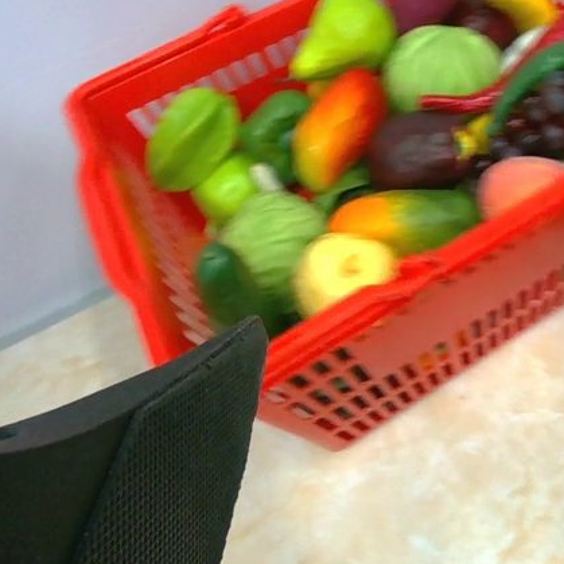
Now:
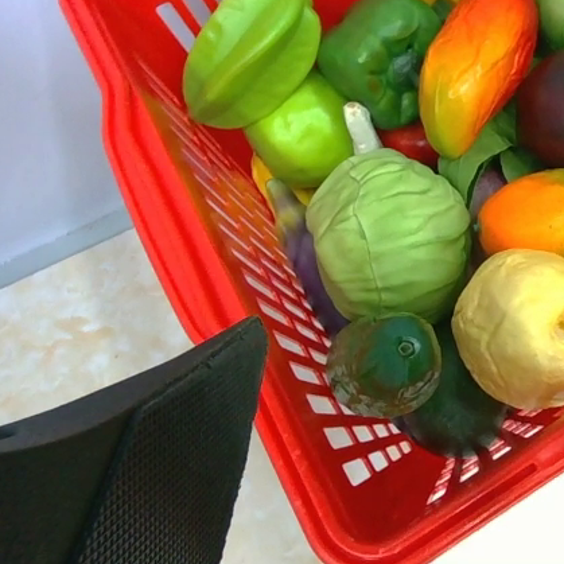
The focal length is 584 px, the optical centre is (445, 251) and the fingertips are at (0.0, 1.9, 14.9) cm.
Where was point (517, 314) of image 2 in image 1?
[311, 262]
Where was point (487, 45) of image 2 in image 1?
[333, 115]
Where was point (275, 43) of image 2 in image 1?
[202, 126]
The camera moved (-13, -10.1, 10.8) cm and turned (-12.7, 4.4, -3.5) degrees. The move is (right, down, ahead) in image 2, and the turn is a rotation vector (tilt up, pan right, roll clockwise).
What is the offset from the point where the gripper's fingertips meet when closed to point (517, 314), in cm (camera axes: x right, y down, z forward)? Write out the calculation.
Match in image 1: (311, 262)
Lens distortion: small
Without the rotation = (311, 262) rotated by (12.7, -4.4, 3.5) degrees = (263, 120)
Parallax in x = 263 - 517 = -254 px
Pixels from centre = 263 - 445 = -182 px
Depth = (focal length * move right - pixels from centre * move ahead) / parallax = (584 * (-13) - (-182) * 10.8) / (-254) = (-7592 - (-1965.6)) / (-254) = -5626.4 / (-254) = 22.2 cm
Right of the camera = (x - centre x) * depth / focal length = (517 - 445) * 22.2 / 584 = 2.7 cm
Down from the camera = (y - centre y) * depth / focal length = (314 - 251) * 22.2 / 584 = 2.4 cm
Offset = (right, down, depth) - fingertips = (2.7, 2.4, 22.2) - (0.0, 1.9, 14.9) = (2.7, 0.5, 7.3) cm
If I closed now, would that point be between the fingertips? no
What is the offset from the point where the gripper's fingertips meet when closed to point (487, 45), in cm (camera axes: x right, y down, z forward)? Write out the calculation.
Match in image 1: (333, 115)
Lens distortion: small
Without the rotation = (333, 115) rotated by (12.7, -4.4, 3.5) degrees = (288, -45)
Parallax in x = 288 - 487 = -199 px
Pixels from centre = 288 - 445 = -157 px
Depth = (focal length * move right - pixels from centre * move ahead) / parallax = (584 * (-13) - (-157) * 10.8) / (-199) = (-7592 - (-1695.6)) / (-199) = -5896.4 / (-199) = 29.6 cm
Right of the camera = (x - centre x) * depth / focal length = (487 - 445) * 29.6 / 584 = 2.1 cm
Down from the camera = (y - centre y) * depth / focal length = (45 - 251) * 29.6 / 584 = -10.4 cm
Offset = (right, down, depth) - fingertips = (2.1, -10.4, 29.6) - (0.0, 1.9, 14.9) = (2.1, -12.3, 14.7) cm
If I closed now, would that point be between the fingertips? no
